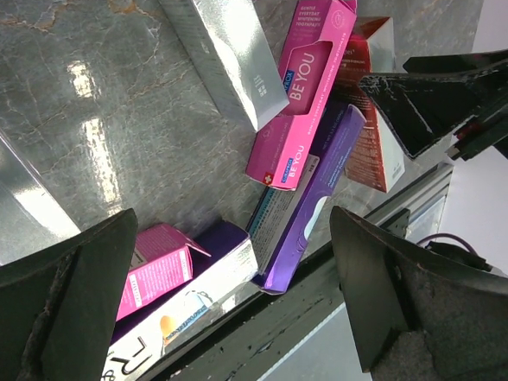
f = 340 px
Should the gripper move to the right or to the left in order to pull away from the silver-grey box located at (206,1)? -> right
Determine whether the gripper lies to the right or left of the hot pink carton located at (161,266) in image coordinates. -> right
Down or up in the picture: which way must the silver-grey box located at (206,1) go to end up at the hot pink carton located at (161,266)? -> down
